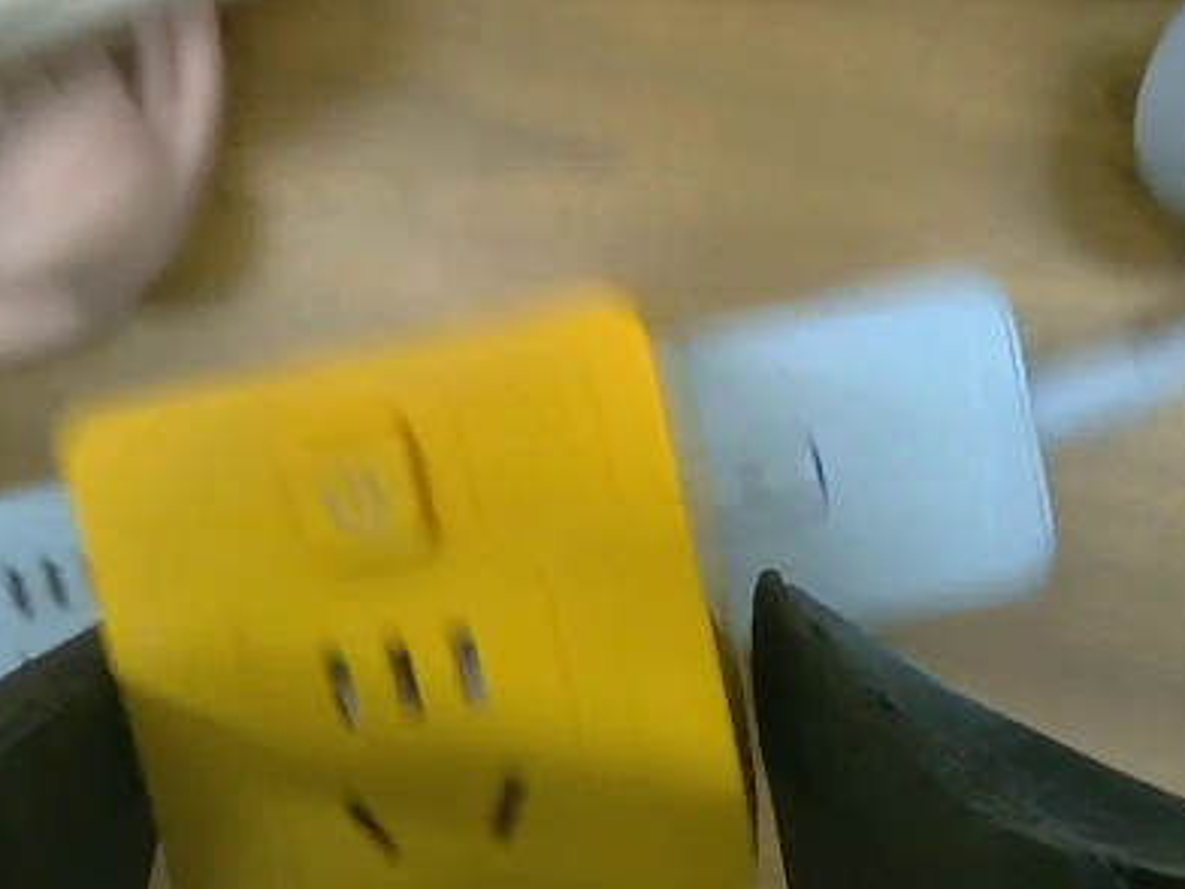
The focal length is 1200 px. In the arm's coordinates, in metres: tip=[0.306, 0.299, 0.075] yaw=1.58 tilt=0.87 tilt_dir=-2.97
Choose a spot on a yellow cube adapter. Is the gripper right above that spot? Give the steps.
Yellow cube adapter: at (406, 630)
Going straight down, the gripper lands at: (468, 619)
Offset right in the picture ≈ 0.003 m
Offset up in the picture ≈ 0.005 m
Picture right, in the arm's axes = (cos(yaw), sin(yaw)) = (cos(1.58), sin(1.58)) = (-0.009, 1.000)
Picture up, in the arm's axes = (-sin(yaw), cos(yaw)) = (-1.000, -0.009)
Move = offset right × picture right + offset up × picture up = 0.003 × (-0.009, 1.000) + 0.005 × (-1.000, -0.009) = (-0.005, 0.003) m
New position = tip + move = (0.306, 0.299) + (-0.005, 0.003) = (0.301, 0.302) m
Distance to move = √((-0.005)² + 0.003²) = 0.006 m
Lined up (within 0.02 m)? 0.006 < 0.02, so yes
